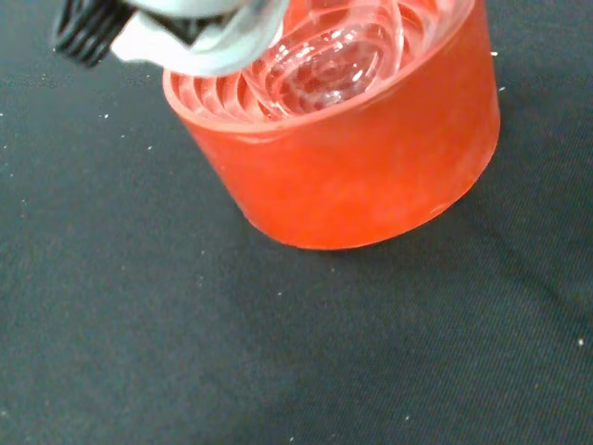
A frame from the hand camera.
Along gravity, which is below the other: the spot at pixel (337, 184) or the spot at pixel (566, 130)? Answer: the spot at pixel (566, 130)
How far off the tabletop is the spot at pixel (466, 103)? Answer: 3.0 cm
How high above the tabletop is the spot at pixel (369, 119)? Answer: 4.6 cm
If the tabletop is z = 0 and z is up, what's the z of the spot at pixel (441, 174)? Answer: 1.6 cm
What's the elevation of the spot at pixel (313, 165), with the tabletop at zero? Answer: 3.8 cm
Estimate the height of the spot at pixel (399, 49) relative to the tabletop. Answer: 3.5 cm
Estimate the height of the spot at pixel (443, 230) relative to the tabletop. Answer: 0.0 cm
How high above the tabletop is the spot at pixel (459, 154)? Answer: 1.8 cm
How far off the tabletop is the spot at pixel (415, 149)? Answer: 3.0 cm
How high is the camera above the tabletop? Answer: 13.4 cm
